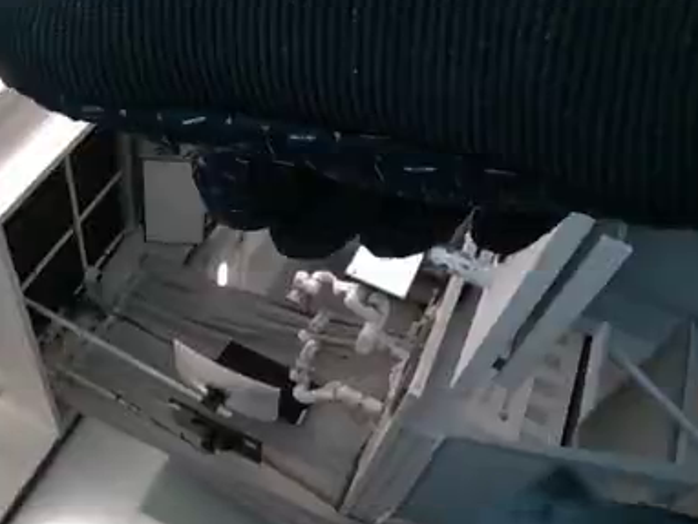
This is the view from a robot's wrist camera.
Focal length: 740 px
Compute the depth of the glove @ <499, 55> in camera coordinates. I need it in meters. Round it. 0.08 meters.
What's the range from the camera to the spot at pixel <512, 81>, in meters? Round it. 0.08 meters.
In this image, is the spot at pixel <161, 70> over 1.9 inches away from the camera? Yes.
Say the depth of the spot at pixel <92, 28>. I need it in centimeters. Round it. 9 centimeters.
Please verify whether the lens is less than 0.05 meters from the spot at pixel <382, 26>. No.
